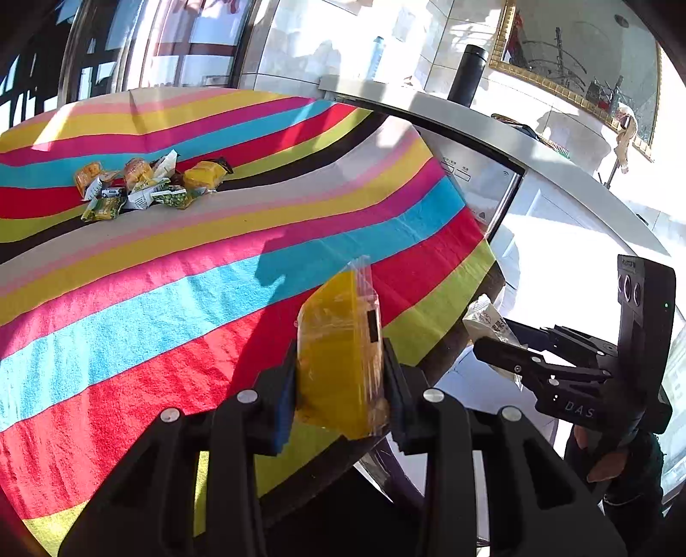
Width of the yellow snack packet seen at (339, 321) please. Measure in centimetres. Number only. 3.4
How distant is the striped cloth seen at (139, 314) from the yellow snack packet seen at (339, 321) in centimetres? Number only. 16.3
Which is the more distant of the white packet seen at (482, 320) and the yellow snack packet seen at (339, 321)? white packet
